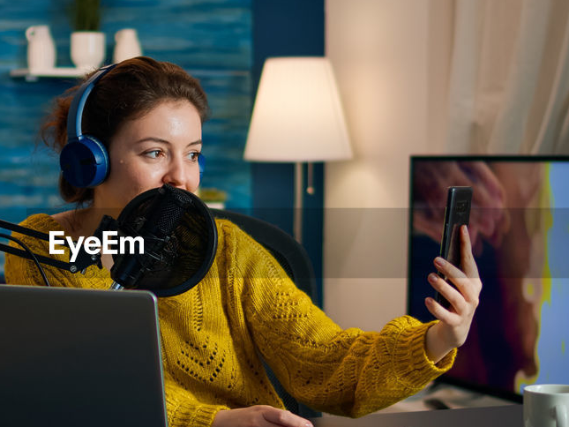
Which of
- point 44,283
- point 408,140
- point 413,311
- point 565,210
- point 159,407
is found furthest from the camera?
point 408,140

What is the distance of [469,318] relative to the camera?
1304mm

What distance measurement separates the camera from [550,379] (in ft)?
7.88

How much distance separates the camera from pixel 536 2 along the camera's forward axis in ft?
9.33

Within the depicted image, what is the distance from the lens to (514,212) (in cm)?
248

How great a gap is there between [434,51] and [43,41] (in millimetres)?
1300

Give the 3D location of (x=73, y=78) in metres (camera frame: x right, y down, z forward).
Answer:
(-0.73, -0.47, 3.67)

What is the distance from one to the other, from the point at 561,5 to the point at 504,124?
1.11 ft

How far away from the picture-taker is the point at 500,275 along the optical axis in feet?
8.30

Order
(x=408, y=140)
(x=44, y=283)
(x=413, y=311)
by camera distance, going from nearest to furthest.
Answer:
(x=44, y=283)
(x=413, y=311)
(x=408, y=140)

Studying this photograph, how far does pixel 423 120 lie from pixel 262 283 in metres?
1.94

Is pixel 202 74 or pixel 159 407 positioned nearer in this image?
pixel 159 407

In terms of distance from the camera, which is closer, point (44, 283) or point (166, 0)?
point (44, 283)

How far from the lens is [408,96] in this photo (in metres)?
3.58

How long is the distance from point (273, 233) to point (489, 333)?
87 centimetres

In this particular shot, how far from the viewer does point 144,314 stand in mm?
996

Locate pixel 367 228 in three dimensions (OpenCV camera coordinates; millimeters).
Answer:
(298, 56, 3892)

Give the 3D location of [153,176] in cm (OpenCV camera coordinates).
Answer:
(-19, -5, 153)

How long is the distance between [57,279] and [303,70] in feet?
7.51

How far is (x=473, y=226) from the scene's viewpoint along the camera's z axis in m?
2.58

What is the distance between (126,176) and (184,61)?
2448 millimetres

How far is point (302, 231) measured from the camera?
13.5ft
